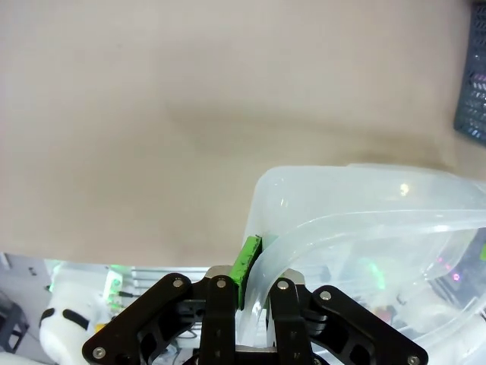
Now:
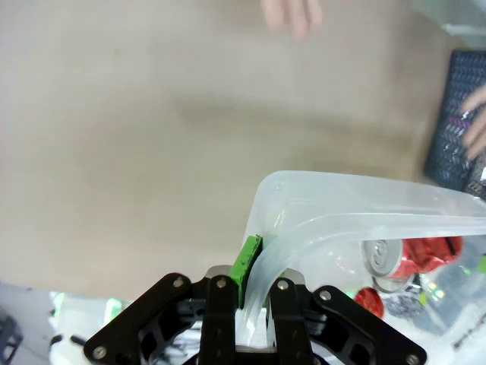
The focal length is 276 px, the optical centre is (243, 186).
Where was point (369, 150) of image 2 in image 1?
[398, 89]
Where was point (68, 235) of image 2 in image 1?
[60, 186]
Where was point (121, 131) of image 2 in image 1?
[122, 57]
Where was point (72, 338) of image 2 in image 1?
[65, 312]
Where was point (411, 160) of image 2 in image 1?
[440, 106]
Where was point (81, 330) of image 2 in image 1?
[76, 304]
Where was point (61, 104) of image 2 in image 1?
[58, 34]
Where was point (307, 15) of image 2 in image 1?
out of view
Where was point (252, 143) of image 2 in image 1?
[271, 70]
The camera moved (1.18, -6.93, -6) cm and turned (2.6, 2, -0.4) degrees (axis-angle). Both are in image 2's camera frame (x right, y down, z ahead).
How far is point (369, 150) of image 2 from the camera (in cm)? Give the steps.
In image 1: (398, 89)
Lens distortion: too large to triangulate
Estimated depth ≈ 43.3 cm
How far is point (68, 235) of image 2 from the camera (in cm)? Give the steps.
In image 1: (60, 186)
Lens distortion: too large to triangulate
Estimated depth ≈ 39.4 cm
